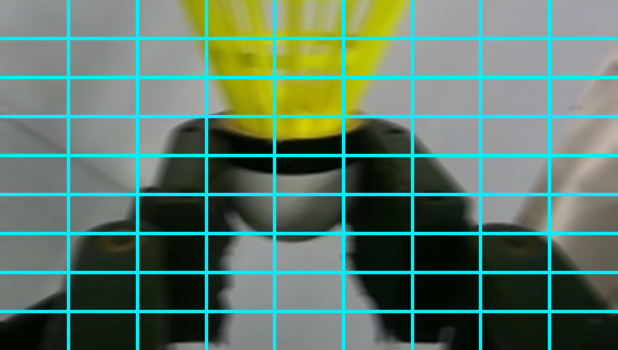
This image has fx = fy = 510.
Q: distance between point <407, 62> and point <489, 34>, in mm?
53
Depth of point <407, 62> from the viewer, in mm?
287
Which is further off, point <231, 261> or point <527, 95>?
point <527, 95>
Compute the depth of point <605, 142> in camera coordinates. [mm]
351
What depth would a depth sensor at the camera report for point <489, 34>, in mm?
300
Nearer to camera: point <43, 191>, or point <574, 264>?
point <43, 191>
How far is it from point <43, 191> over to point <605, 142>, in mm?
338
